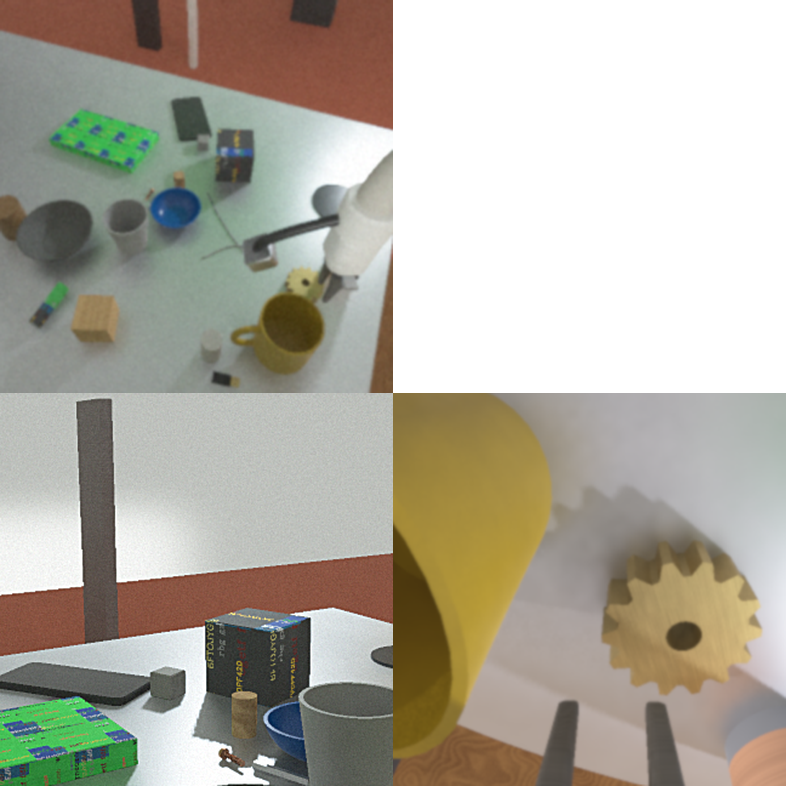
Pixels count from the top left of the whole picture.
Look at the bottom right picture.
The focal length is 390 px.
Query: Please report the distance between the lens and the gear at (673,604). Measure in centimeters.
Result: Close to 13.2cm.
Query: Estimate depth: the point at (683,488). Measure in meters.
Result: 0.131m or so.
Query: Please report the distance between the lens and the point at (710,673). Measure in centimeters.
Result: About 14.6cm from the camera.
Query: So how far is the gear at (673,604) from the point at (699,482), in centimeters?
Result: Around 4.3cm.
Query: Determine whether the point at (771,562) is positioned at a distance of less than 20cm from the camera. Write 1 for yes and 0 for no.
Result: 1
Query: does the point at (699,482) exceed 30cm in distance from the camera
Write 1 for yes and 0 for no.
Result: 0
